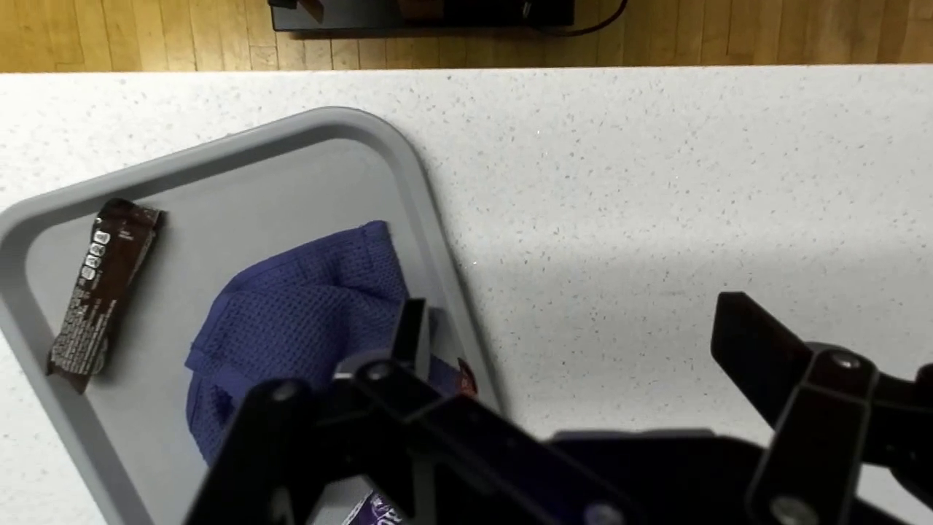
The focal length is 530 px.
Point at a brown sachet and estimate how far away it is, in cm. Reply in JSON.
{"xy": [106, 292], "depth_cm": 34.7}
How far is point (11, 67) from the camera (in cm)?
117.6
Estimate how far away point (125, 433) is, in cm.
39.6
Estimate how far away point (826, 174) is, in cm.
38.1
